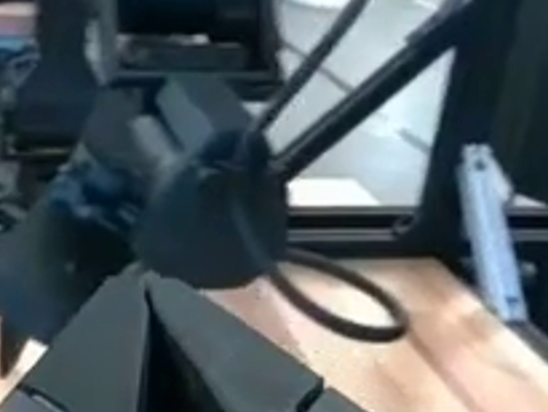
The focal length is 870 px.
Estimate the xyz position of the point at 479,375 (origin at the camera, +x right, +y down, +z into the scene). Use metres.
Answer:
(0.146, 0.125, 0.692)

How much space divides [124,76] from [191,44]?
3.4 centimetres

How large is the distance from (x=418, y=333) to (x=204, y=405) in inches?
26.49

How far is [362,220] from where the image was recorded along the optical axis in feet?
2.889

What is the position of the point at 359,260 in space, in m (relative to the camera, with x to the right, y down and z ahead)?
(0.074, 0.050, 0.843)

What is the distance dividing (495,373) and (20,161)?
406mm

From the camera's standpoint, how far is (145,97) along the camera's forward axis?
39.3 centimetres

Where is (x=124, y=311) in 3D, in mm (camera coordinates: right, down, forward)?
(-16, 11, 92)

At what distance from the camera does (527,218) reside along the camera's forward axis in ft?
3.086

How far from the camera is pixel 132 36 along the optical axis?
0.396 meters

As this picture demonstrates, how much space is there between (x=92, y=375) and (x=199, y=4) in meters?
0.337

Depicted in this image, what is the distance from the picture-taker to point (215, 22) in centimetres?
40.0

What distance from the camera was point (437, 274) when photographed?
0.842 metres

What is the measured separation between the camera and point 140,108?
39.4 cm

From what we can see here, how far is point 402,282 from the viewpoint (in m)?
0.818

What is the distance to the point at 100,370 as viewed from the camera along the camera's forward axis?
7.7 cm
